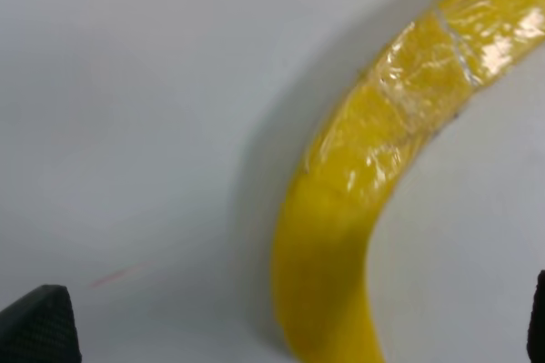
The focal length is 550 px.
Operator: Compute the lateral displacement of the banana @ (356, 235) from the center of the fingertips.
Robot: The lateral move that lines the hand up with the banana @ (356, 235) is 1.9 cm right.
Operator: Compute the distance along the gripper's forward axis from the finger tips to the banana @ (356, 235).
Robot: For the fingertips to be even with the banana @ (356, 235), the arm must advance 5.6 cm.
